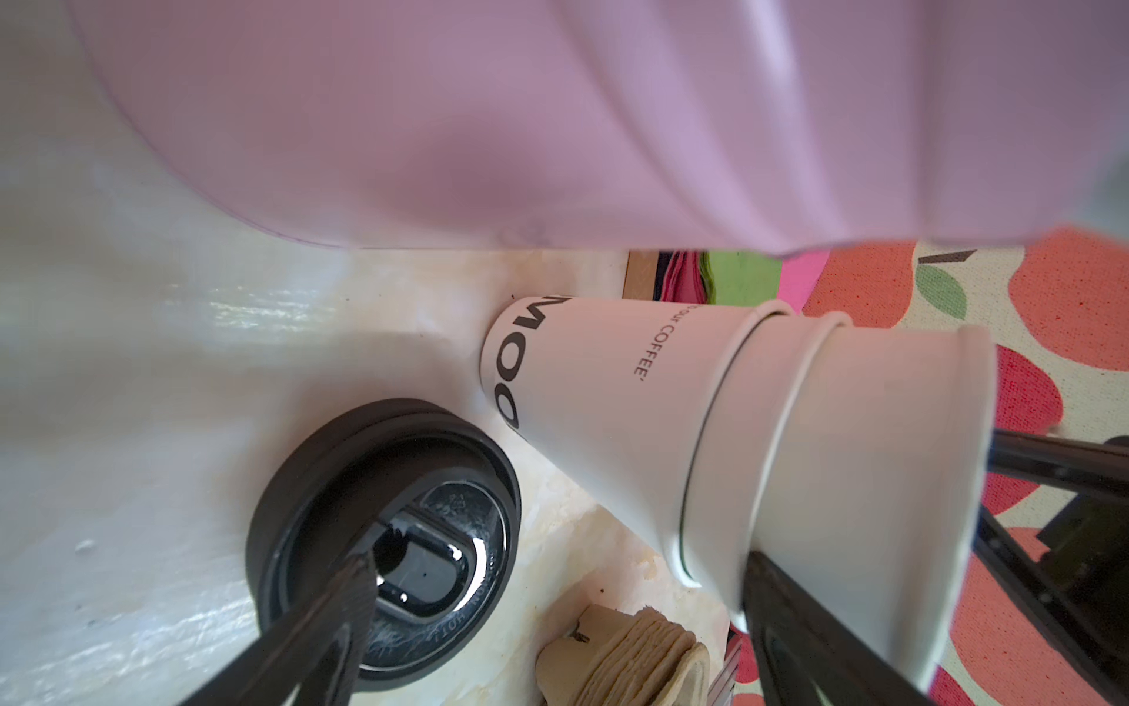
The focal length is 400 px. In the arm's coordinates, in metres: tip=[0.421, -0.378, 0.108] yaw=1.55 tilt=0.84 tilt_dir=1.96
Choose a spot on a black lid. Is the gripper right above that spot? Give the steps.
Black lid: pixel (397, 483)
Spot straight below the gripper: (439, 492)
Gap right in the image ≈ -0.013 m
Gap up in the image ≈ 0.008 m
Image right, in the arm's axes = (cos(yaw), sin(yaw)) = (cos(1.55), sin(1.55)) = (0.021, 1.000)
Image up, in the arm's axes = (-sin(yaw), cos(yaw)) = (-1.000, 0.021)
Move = gap right · image right + gap up · image up = -0.013 · (0.021, 1.000) + 0.008 · (-1.000, 0.021) = (-0.008, -0.013) m
New position = tip + move = (0.421, -0.378) + (-0.008, -0.013) = (0.413, -0.391) m
Length of the move = √((-0.008)² + (-0.013)²) = 0.015 m
Lined up (within 0.02 m)? 0.015 < 0.02, so yes
